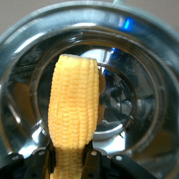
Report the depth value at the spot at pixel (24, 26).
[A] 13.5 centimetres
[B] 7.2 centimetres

A

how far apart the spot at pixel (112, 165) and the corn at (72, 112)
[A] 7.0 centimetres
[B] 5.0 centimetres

B

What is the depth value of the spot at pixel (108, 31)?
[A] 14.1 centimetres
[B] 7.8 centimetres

A

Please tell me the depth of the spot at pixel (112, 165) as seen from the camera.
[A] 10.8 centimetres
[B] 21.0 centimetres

A

